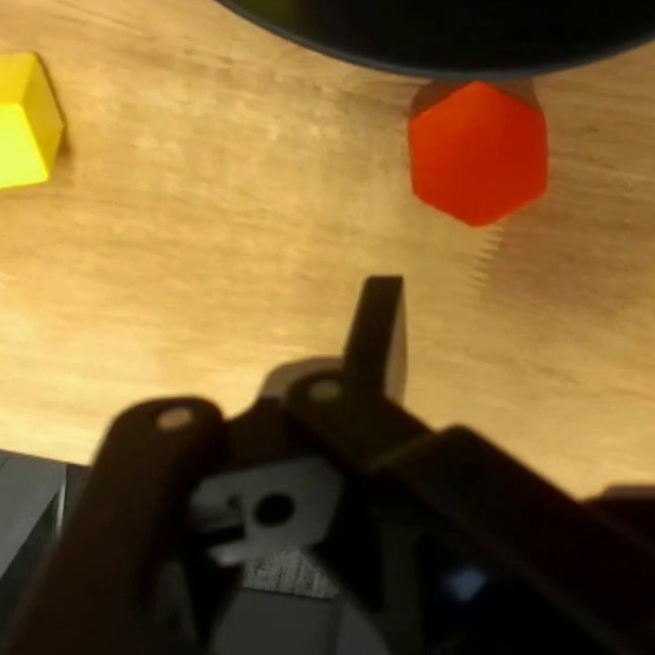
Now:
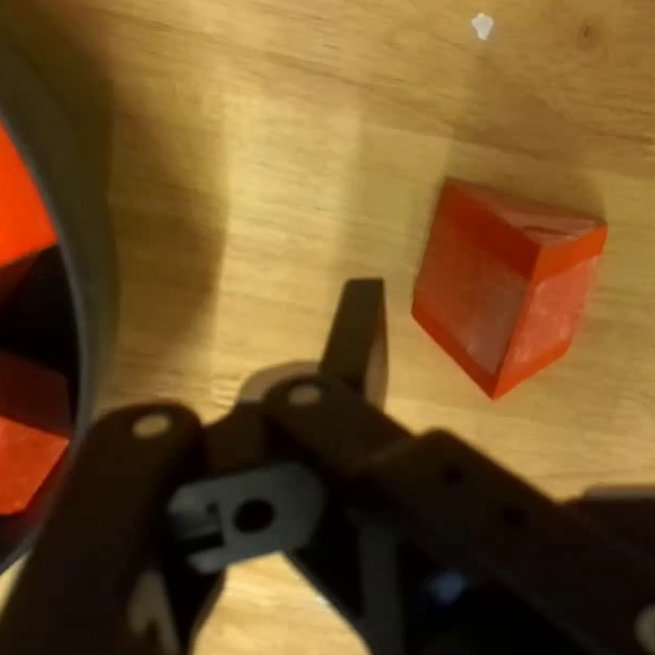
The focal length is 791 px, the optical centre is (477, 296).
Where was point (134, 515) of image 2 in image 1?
on the gripper
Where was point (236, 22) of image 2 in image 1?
out of view
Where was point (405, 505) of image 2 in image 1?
on the gripper
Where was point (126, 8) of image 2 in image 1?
out of view
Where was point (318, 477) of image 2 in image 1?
on the gripper
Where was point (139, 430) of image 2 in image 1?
on the gripper
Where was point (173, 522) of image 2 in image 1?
on the gripper
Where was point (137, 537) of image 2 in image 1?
on the gripper
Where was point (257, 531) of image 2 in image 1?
on the gripper
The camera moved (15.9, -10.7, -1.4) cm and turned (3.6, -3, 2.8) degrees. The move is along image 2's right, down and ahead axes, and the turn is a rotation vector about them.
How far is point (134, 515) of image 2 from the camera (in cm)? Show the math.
Same point in image 1: it moves with the camera, so can't triangulate
Depth ≈ 8.9 cm
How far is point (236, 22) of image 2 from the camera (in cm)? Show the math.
Same point in image 1: out of view, so can't triangulate
Depth ≈ 20.4 cm
